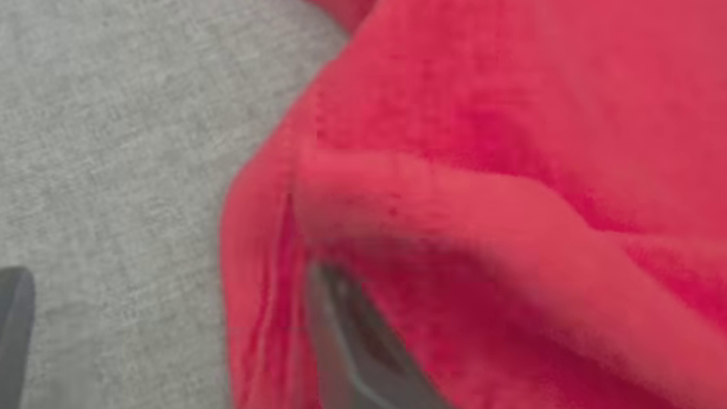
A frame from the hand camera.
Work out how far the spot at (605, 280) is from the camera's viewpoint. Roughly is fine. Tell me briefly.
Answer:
0.09 m.
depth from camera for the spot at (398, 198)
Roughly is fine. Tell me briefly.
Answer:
0.09 m.
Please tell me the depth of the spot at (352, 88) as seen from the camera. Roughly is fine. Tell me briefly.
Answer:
About 0.11 m.
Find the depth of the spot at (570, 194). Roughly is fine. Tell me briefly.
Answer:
Maybe 0.12 m.
